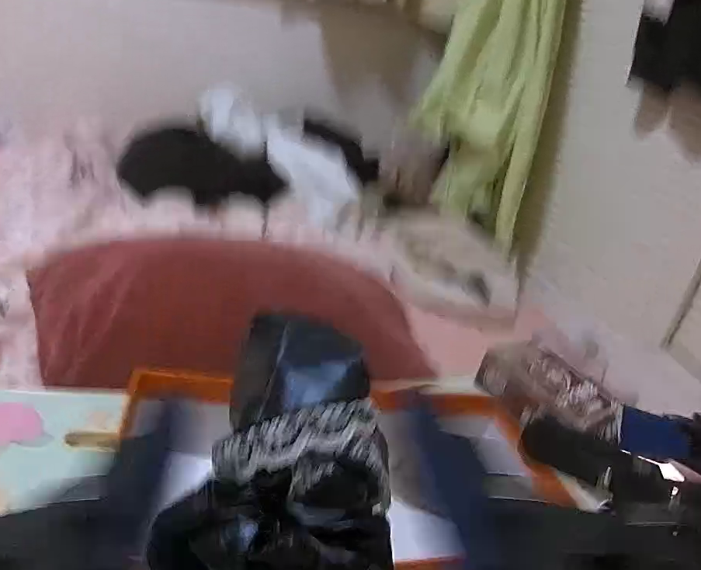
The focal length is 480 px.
[request] dist the surface at <628, 366> to the surface at <177, 293>? A rough figure will do. Reply in plain English.
[reply] About 34 inches.
[request] How far does the surface at <109, 47> lie from the point of view of this shot? A rough figure will do. Reply in plain English.
[reply] The surface at <109, 47> sits about 43 inches away.
[request] In terms of depth, which comes first from the camera: the surface at <628, 366> or the surface at <236, 99>? Reply in plain English.
[reply] The nearer one is the surface at <628, 366>.
[request] Please report the distance between the lens and the surface at <4, 205>. A rough figure will do. Reply in plain English.
[reply] About 30 inches from the camera.
[request] What depth would a depth sensor at the camera report for the surface at <78, 112>? A rough figure will do. Reply in plain English.
[reply] That's 45 inches.
